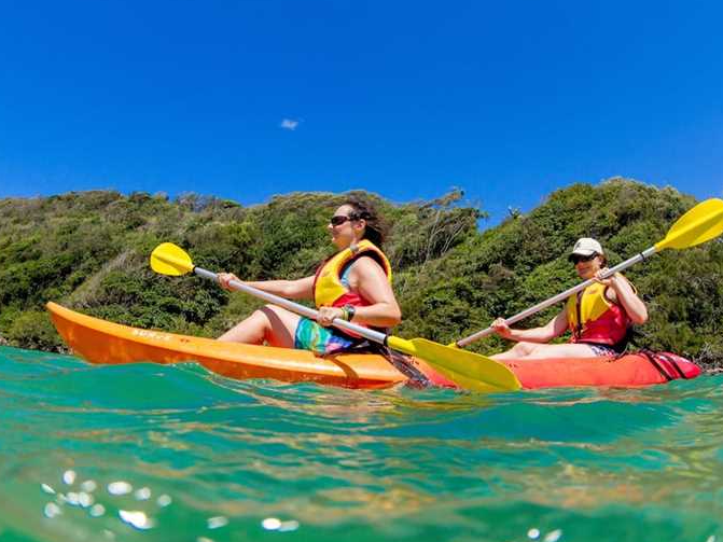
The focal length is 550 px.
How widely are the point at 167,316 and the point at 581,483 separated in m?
14.1

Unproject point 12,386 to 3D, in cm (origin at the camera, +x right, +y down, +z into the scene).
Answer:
(-157, 52, 246)

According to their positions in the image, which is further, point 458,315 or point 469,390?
point 458,315

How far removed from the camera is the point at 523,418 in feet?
7.82

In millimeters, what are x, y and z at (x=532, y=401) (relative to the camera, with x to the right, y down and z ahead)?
(877, 670, 2850)

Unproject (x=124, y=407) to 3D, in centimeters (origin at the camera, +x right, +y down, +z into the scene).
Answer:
(-94, 54, 217)

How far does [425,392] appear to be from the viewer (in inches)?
125

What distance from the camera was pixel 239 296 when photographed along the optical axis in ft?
48.9

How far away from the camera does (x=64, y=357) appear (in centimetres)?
622

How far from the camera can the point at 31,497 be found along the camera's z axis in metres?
1.24

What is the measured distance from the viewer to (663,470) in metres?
1.74

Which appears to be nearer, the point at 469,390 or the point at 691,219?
the point at 469,390

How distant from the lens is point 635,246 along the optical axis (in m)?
11.0

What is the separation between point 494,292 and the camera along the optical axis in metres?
11.5

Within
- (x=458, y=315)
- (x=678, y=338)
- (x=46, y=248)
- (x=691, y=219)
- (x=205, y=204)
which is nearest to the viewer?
(x=691, y=219)

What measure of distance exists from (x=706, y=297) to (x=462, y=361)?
8333 mm

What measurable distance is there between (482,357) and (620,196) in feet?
35.1

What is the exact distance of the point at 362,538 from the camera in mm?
1226

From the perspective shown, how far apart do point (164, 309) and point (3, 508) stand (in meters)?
14.2

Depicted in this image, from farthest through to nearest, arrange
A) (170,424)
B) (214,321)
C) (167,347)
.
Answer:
(214,321) > (167,347) > (170,424)

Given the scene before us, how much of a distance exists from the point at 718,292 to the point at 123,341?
32.0ft

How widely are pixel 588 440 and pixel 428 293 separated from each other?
9702 millimetres

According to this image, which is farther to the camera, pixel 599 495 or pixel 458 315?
pixel 458 315
